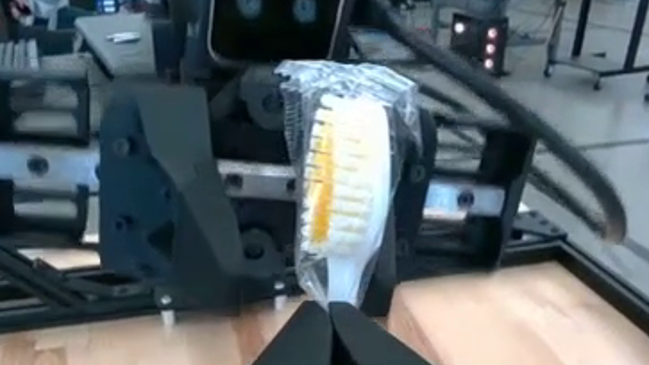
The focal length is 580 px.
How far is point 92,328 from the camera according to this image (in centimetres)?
51.2

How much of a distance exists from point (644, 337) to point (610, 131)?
3729 millimetres

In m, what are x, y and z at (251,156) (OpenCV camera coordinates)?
(-0.025, -0.008, 0.192)

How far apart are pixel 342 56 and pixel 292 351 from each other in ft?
0.469

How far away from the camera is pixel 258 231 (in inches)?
7.81

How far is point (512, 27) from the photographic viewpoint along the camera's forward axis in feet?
18.166

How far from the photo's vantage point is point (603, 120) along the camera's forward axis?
4.088 meters

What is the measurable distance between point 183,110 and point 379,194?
7.3 centimetres

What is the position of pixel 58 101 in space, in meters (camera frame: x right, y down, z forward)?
(-0.084, -0.026, 0.178)

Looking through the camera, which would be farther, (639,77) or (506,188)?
(639,77)

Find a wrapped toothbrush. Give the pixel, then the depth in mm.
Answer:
(338, 170), 112 mm

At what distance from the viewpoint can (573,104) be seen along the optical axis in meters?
4.436

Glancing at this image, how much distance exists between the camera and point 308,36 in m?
0.201

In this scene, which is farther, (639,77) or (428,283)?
(639,77)

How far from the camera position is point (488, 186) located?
21.0cm

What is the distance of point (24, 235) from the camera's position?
0.181 m

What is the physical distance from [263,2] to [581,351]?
1.464ft

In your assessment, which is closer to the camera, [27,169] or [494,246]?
[27,169]
